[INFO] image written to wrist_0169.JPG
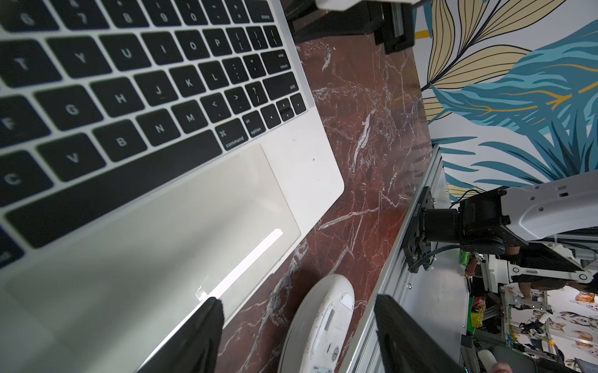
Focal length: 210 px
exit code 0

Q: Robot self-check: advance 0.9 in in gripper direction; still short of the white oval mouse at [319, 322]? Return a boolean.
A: true
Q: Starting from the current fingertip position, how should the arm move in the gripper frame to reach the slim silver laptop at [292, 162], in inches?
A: left 0.2, up 0.8, forward 4.5
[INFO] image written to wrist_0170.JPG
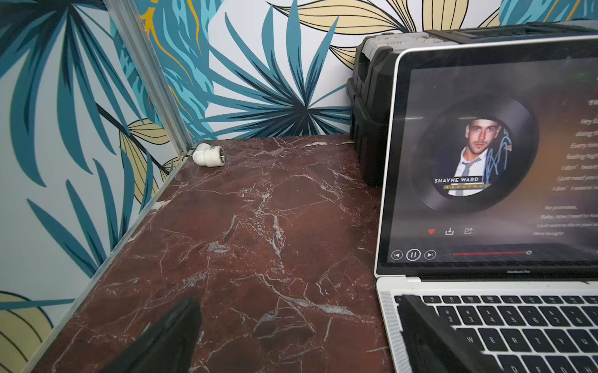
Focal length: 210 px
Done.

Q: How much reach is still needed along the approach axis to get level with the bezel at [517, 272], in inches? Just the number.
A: 3.8
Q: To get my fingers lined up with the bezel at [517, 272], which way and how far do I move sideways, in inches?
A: right 9.2
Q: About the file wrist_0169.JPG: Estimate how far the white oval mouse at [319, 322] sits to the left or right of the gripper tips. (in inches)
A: right 0.6
